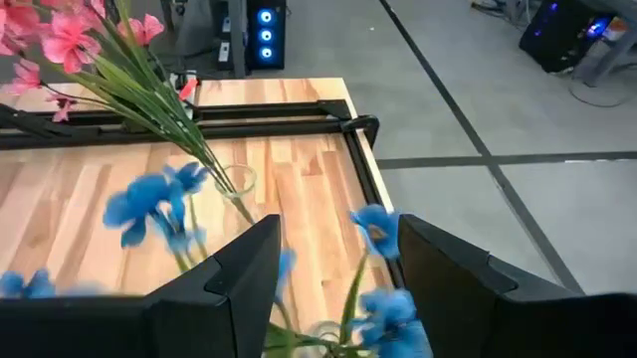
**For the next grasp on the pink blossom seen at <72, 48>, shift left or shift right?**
The pink blossom seen at <72, 48>? left.

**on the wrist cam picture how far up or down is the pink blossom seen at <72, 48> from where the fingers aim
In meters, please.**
Jog 0.060 meters up.

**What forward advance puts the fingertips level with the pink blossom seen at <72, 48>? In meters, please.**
About 0.118 meters along the axis.

